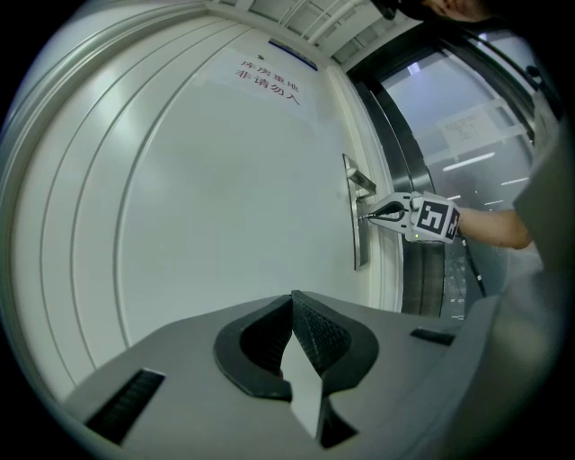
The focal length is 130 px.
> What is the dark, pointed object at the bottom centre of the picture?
It is the pair of black fingers of the gripper carrying the camera.
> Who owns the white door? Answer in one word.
Unknown
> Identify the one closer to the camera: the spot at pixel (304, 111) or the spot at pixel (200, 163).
The spot at pixel (200, 163) is closest.
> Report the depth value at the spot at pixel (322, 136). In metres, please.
0.326 meters, roughly.
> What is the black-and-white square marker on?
The marker is on the white device worn on the person's hand.
